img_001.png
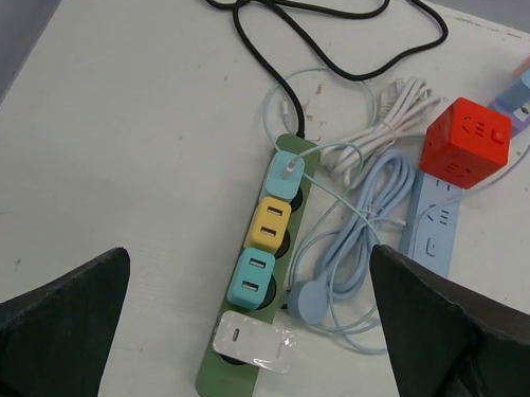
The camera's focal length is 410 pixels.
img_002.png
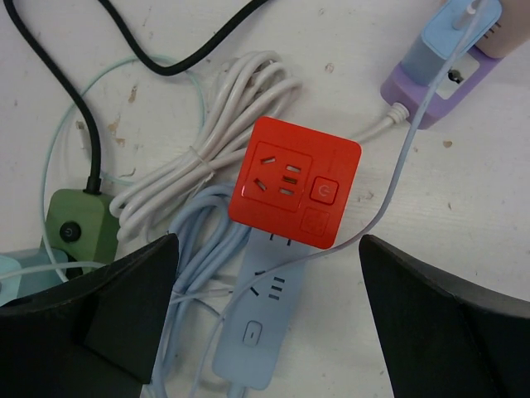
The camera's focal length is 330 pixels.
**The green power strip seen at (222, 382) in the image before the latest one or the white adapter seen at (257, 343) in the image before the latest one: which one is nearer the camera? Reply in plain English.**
It looks like the white adapter is nearer.

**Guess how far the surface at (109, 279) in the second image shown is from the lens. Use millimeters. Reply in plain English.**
Approximately 92 millimeters.

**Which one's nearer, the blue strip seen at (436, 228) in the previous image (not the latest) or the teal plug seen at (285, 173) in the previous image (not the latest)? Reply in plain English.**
The teal plug.

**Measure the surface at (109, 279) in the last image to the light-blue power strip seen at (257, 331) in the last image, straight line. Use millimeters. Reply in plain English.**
Roughly 157 millimeters.

